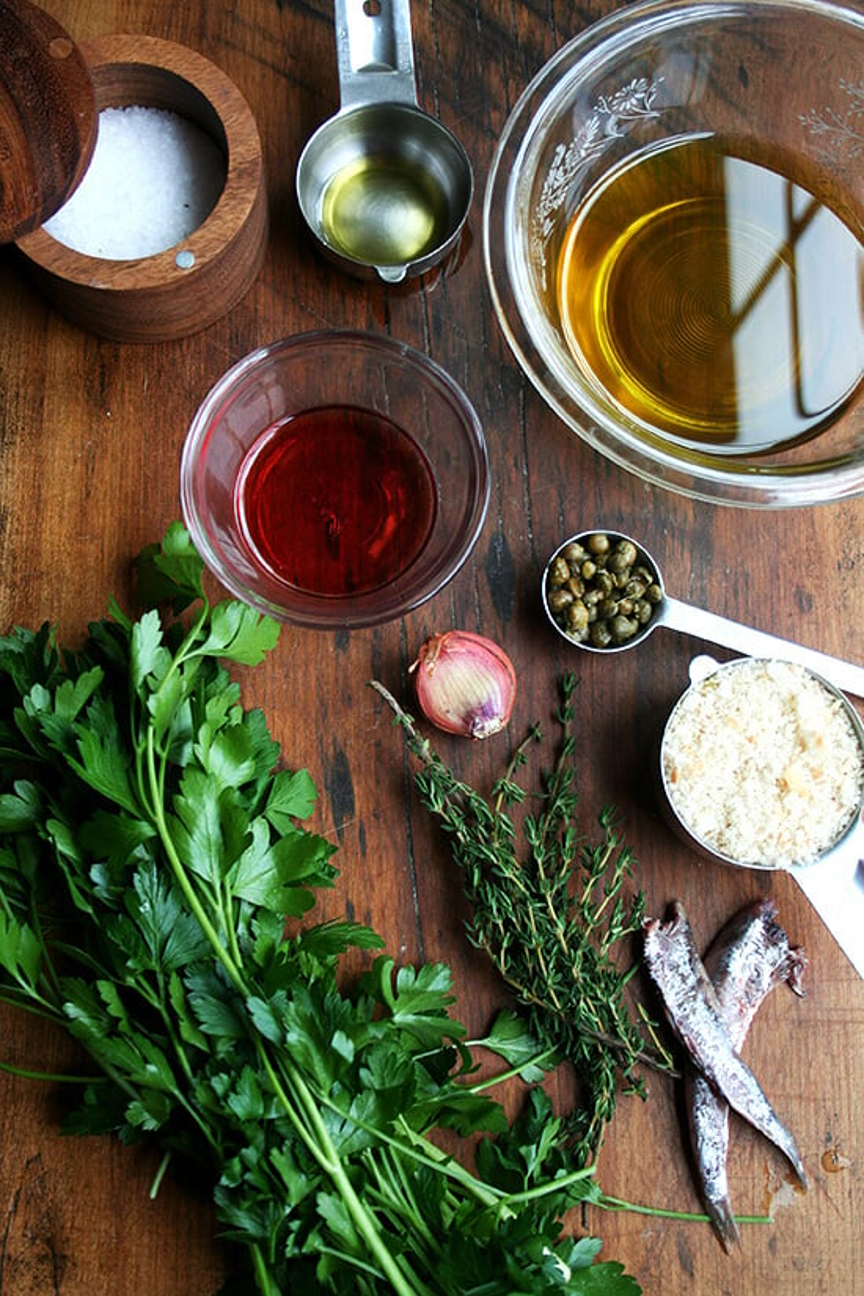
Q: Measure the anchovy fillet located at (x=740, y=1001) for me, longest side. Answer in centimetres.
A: Somewhere around 11.4 centimetres.
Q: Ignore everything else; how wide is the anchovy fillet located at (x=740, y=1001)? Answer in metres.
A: Maybe 0.019 metres.
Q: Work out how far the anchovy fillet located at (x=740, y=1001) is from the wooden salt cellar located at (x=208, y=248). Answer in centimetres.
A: Estimated: 29.7 centimetres.
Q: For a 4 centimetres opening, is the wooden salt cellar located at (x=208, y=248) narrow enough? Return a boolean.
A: False
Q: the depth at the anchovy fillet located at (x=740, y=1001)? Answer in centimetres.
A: Looks like 63.0 centimetres.
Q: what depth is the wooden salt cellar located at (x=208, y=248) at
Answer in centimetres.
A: Close to 60.6 centimetres.
